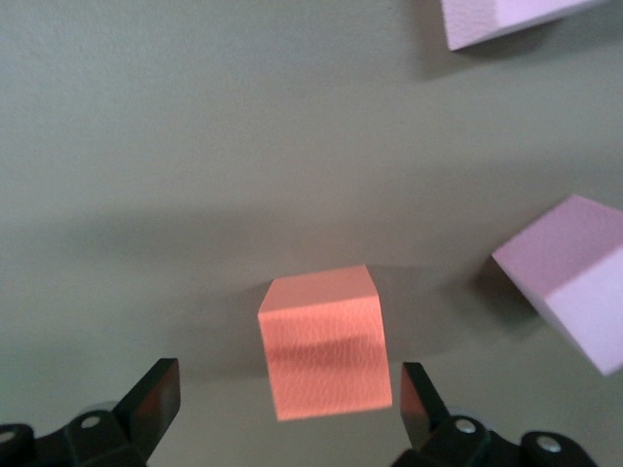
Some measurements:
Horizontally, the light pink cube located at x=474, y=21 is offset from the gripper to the right.
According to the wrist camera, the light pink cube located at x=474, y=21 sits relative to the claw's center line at 157 mm up.
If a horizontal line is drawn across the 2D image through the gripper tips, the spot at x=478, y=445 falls below it.
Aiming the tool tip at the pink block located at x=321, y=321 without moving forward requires 14 mm right and 22 mm up.
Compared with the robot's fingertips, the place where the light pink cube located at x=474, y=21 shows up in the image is higher.
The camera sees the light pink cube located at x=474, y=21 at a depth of 166 mm.
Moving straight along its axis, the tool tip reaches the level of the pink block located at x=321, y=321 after 14 mm.
